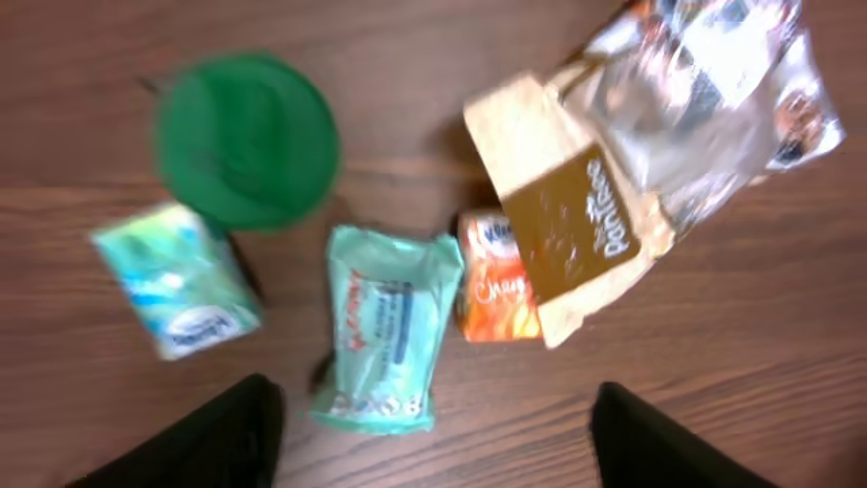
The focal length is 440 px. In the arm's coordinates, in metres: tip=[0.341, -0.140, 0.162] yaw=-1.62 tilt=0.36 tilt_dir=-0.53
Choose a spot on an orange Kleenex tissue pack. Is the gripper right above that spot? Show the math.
Orange Kleenex tissue pack: pixel (497, 305)
Where the gripper would land: (387, 269)
Error right in the picture ≈ 0.061 m
Error up in the picture ≈ -0.021 m
Picture right, in the arm's axes = (cos(yaw), sin(yaw)) = (cos(-1.62), sin(-1.62)) = (-0.049, -0.999)
Picture up, in the arm's axes = (-sin(yaw), cos(yaw)) = (0.999, -0.049)
Move = error right × picture right + error up × picture up = 0.061 × (-0.049, -0.999) + (-0.021) × (0.999, -0.049) = (-0.024, -0.060) m
New position = tip + move = (0.341, -0.140) + (-0.024, -0.060) = (0.317, -0.200) m
Length of the move = √((-0.024)² + (-0.060)²) = 0.065 m
Lined up (within 0.02 m)? 0.065 ≥ 0.02, so no
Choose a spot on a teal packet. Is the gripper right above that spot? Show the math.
Teal packet: pixel (396, 275)
Where the gripper would land: (387, 269)
Error right in the picture ≈ 0.005 m
Error up in the picture ≈ -0.003 m
Picture right, in the arm's axes = (cos(yaw), sin(yaw)) = (cos(-1.62), sin(-1.62)) = (-0.049, -0.999)
Picture up, in the arm's axes = (-sin(yaw), cos(yaw)) = (0.999, -0.049)
Move = error right × picture right + error up × picture up = 0.005 × (-0.049, -0.999) + (-0.003) × (0.999, -0.049) = (-0.003, -0.005) m
New position = tip + move = (0.341, -0.140) + (-0.003, -0.005) = (0.338, -0.145) m
Length of the move = √((-0.003)² + (-0.005)²) = 0.006 m
Lined up (within 0.02 m)? 0.006 < 0.02, so yes
